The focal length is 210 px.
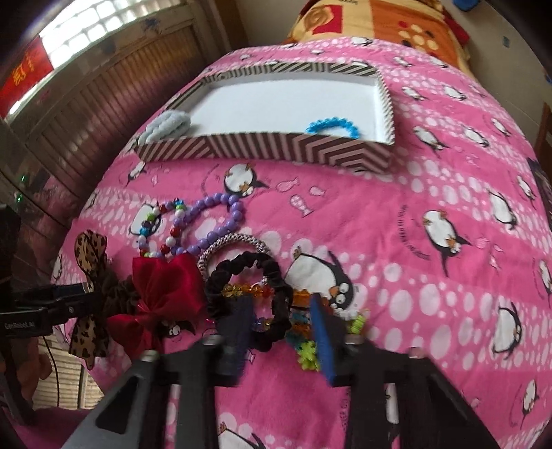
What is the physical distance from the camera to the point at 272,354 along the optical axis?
0.126 metres

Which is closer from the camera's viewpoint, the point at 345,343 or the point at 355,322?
the point at 345,343

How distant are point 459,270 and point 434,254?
0.091 ft

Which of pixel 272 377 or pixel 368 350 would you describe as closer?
pixel 368 350

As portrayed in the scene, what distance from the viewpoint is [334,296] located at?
0.449 ft

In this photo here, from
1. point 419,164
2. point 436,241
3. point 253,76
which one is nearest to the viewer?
point 436,241

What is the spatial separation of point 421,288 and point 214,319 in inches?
5.65

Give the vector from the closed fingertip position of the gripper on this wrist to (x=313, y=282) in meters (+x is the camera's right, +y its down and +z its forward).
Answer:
(0.023, -0.011, 0.015)

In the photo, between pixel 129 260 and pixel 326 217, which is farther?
pixel 129 260

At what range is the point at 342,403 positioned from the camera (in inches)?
4.04

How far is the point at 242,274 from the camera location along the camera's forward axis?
0.155 meters

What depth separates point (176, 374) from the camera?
0.200 feet

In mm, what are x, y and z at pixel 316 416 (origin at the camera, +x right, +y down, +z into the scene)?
(25, 109, 101)

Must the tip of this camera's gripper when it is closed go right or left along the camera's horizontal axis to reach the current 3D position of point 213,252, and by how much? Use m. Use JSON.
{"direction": "left", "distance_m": 0.052}

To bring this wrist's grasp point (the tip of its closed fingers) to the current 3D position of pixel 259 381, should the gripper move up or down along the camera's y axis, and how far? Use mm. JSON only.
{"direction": "down", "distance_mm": 53}

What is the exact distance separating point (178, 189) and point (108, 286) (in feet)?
0.417

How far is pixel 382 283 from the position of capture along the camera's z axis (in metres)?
0.134

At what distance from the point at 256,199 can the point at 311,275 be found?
3.26 inches

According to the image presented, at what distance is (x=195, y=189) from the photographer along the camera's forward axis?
20.6cm

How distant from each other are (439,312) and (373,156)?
0.134 metres

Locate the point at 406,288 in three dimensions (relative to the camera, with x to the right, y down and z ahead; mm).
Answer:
(91, 31, 128)

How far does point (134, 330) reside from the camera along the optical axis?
0.427ft

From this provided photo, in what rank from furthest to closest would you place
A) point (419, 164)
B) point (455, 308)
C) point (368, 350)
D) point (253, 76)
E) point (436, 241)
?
point (253, 76) > point (419, 164) > point (436, 241) > point (455, 308) > point (368, 350)

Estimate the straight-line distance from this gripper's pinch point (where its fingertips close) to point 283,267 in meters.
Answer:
0.031

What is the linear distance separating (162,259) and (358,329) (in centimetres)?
15.6

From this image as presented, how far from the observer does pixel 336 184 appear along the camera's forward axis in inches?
6.92

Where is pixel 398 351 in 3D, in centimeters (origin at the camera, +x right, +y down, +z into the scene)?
(8.0, 7.0, 11.1)
